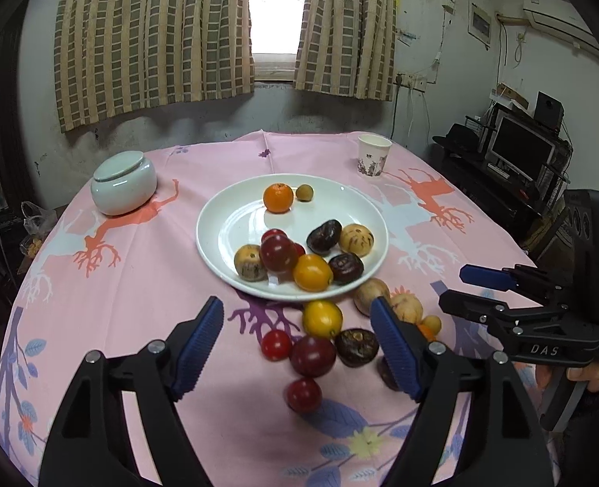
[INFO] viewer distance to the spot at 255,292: 22.2 cm
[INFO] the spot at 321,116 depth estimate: 101.8 cm
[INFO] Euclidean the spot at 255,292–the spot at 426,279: 22.4 cm
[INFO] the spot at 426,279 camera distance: 28.9 cm
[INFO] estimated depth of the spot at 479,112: 110.7 cm
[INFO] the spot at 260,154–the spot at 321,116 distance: 66.9 cm
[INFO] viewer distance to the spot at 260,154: 51.4 cm
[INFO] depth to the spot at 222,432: 14.9 cm
